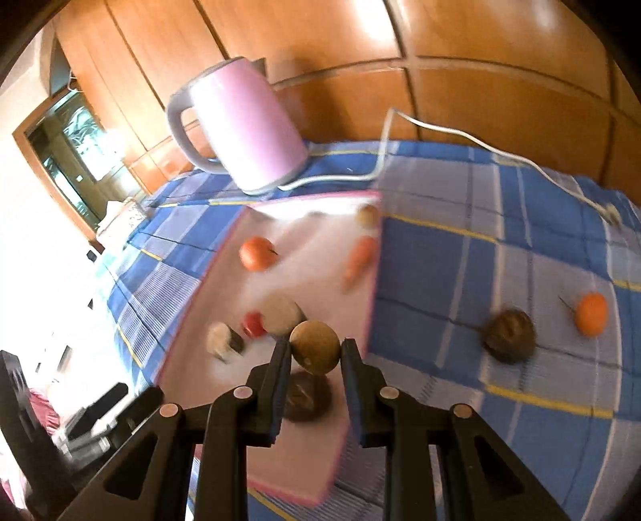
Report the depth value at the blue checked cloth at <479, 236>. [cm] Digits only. 21.9
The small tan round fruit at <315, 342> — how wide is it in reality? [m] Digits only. 0.028
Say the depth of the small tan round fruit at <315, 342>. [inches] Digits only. 4.6
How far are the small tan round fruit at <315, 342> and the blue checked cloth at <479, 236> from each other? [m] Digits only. 0.218
